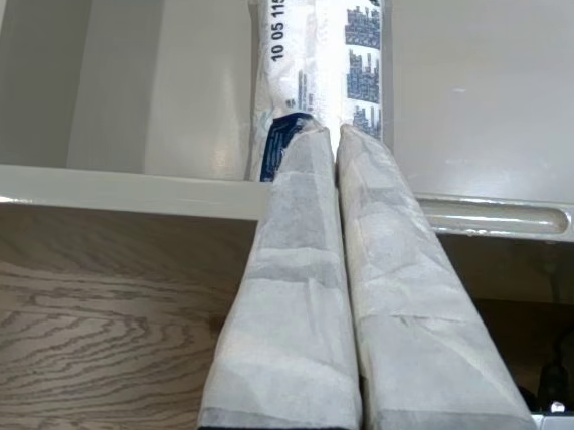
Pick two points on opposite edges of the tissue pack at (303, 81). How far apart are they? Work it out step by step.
True size ≈ 9.7 cm
Endpoints: (258, 79), (381, 86)
Size in the image = √((381 − 258)² + (86 − 79)²) = 123 px
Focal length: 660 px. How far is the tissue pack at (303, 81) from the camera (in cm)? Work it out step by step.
Depth = focal length × true size ÷ size in the image = 660 × 9.7 ÷ 123 = 52.0 cm
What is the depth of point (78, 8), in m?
0.53
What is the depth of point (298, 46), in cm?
51.4
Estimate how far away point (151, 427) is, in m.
0.85
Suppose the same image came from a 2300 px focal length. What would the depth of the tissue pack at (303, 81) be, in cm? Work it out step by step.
Depth = focal length × true size ÷ size in the image = 2300 × 9.7 ÷ 123 = 181.4 cm
